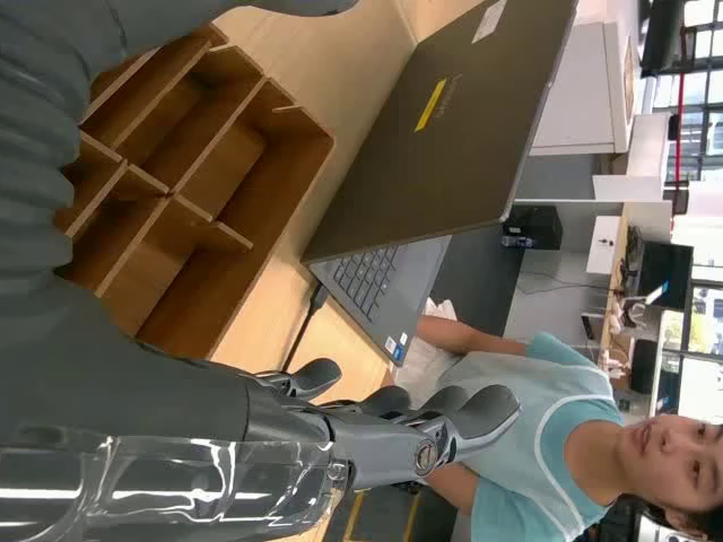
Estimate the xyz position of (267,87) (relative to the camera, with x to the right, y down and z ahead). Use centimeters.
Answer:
(-5.6, -11.1, 30.1)

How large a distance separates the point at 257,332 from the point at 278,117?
20.7 centimetres

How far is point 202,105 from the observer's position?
11.94 inches

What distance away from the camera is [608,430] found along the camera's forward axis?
2.593 ft

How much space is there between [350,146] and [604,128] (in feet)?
1.273

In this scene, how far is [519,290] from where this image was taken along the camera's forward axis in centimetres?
298.1

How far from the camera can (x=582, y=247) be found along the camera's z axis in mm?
2837

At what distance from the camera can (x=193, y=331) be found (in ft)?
0.884

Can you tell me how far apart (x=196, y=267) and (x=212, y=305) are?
4.8 cm

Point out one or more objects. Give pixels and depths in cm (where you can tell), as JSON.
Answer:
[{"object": "seated person", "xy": [552, 463], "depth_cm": 80.3}, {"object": "box", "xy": [191, 169]}]

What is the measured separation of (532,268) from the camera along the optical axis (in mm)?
2995

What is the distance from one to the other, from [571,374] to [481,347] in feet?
0.776

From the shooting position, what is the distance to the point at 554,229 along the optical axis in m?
2.861

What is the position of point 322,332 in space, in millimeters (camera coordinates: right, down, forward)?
(-41, 67, 532)

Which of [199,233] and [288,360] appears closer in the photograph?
[199,233]

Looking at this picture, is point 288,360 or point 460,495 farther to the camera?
point 460,495

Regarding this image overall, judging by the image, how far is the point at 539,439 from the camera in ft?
2.694

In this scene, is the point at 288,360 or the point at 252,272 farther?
the point at 288,360
